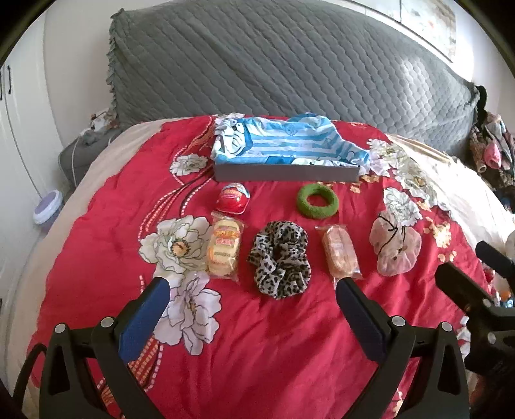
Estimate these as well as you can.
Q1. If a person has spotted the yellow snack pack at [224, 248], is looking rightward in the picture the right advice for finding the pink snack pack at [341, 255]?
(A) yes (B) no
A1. (A)

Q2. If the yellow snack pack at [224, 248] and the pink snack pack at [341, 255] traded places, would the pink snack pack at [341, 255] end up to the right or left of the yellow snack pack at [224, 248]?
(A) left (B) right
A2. (A)

